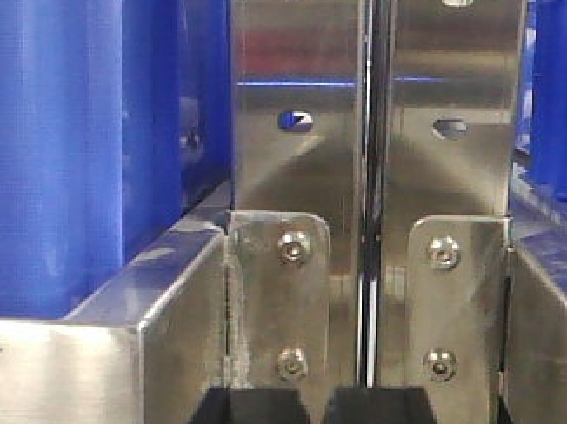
If I'm looking through this camera, how far away is the spot at pixel column 131, row 416? Reply in plain English. Looking through the camera, the spot at pixel column 131, row 416 is about 22.1 cm away.
What's the range from the camera to the steel upright posts near column 373, row 82? Reply in plain English. The photo places the steel upright posts near column 373, row 82 at a depth of 32.2 cm.
The spot at pixel column 223, row 357 is how far from the camera? Reply in plain English. The spot at pixel column 223, row 357 lies at roughly 32.7 cm from the camera.
Tell me the distance between the spot at pixel column 131, row 416 and the steel upright posts near column 373, row 82. Reply in plain English. The steel upright posts near column 373, row 82 lie at a distance from the spot at pixel column 131, row 416 of about 16.0 cm.
Check whether the distance from the camera to the spot at pixel column 294, row 82 is below 40 cm. Return a boolean. true
How much distance separates the camera from the spot at pixel column 364, row 339? Reply in plain English. The spot at pixel column 364, row 339 has a depth from the camera of 35.3 cm.
Tell me the distance from the viewpoint to the spot at pixel column 383, row 115. Reply in plain English. Looking through the camera, the spot at pixel column 383, row 115 is about 32.8 cm away.
From where this photo was taken, how far away is the spot at pixel column 371, row 54? Reply in plain English. The depth of the spot at pixel column 371, row 54 is 31.7 cm.
